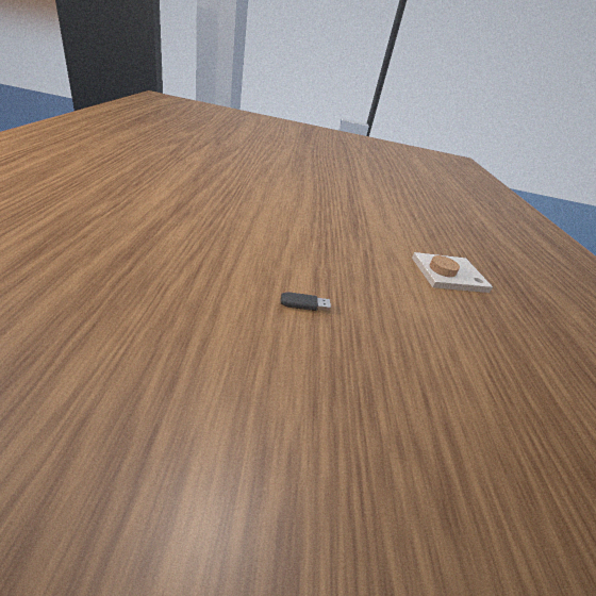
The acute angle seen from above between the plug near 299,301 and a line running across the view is 1°.
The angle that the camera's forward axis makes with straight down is 54°.
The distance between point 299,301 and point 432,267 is 180 millimetres.
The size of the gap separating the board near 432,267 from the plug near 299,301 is 134 millimetres.
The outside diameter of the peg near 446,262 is 31 millimetres.
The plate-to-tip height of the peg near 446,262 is 9 millimetres.
